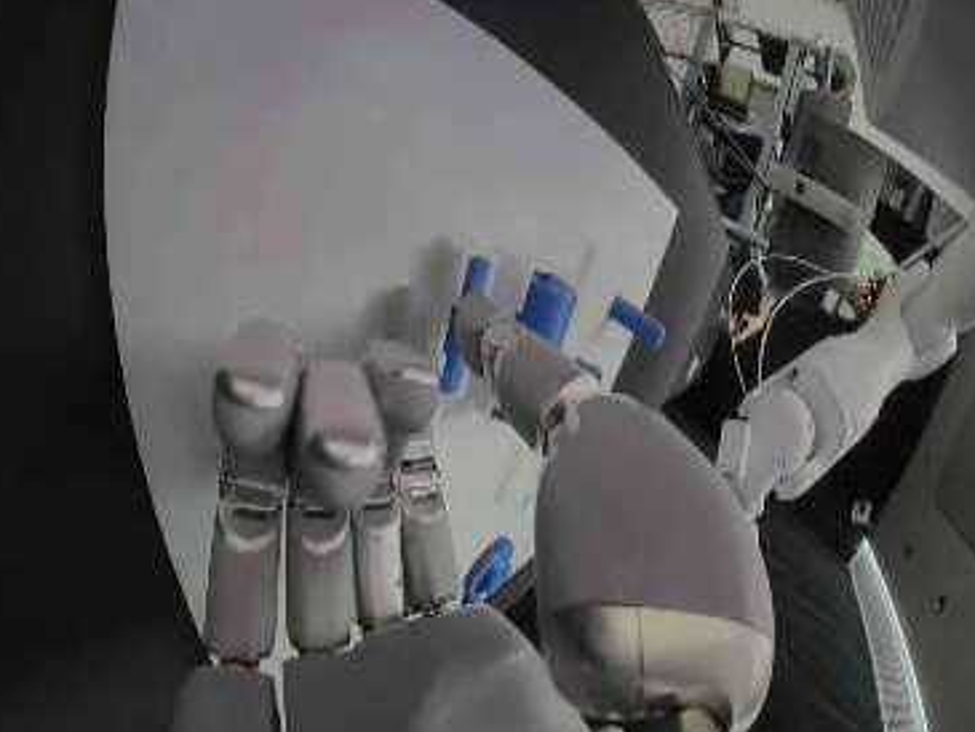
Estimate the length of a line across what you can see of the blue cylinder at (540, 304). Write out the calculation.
Actual size ≈ 2.1 cm
Edges: (524, 298), (569, 315)
Size in pixels = sqrt((569 - 524)^2 + (315 - 298)^2) = 48 px
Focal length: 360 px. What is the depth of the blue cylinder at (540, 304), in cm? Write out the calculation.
Depth = focal length * actual size / size in pixels = 360 * 2.1 / 48 = 15.8 cm
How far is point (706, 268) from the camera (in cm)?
47.8
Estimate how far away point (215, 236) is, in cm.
7.8
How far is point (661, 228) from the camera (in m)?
0.27
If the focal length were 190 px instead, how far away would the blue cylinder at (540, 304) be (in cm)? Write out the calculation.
Depth = focal length * actual size / size in pixels = 190 * 2.1 / 48 = 8.3 cm
